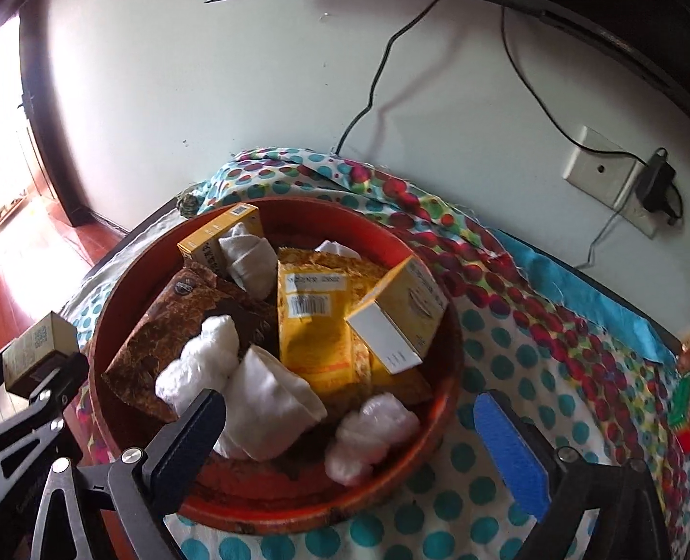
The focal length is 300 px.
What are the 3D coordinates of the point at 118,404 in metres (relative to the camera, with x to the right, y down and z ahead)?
(-0.189, 0.098, 0.177)

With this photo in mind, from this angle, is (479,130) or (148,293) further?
(479,130)

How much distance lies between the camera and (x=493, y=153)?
0.34 metres

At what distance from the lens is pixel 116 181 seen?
0.86 meters

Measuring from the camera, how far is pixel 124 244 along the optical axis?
21.22 inches

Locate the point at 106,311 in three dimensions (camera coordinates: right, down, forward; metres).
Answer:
(-0.223, 0.024, 0.211)

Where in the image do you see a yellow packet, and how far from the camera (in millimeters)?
(313, 336), 215 millimeters

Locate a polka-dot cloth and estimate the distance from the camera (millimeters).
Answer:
[400,548], 139 millimeters

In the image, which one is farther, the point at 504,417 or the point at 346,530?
the point at 346,530

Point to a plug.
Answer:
[655, 183]

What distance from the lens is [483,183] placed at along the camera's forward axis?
14.54 inches

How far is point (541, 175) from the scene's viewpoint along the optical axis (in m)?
0.32

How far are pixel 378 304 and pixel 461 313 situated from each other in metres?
0.14

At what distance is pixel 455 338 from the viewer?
22.0cm

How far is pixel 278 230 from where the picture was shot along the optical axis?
1.127 feet

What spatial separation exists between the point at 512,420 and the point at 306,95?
47.8 centimetres

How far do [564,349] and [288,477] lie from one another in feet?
1.00

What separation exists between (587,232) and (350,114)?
1.271 ft

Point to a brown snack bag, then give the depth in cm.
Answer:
[178,336], 19.6 cm

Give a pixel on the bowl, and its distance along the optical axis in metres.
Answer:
(110,307), 0.217 metres

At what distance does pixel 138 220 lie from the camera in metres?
0.98

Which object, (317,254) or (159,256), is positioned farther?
(159,256)
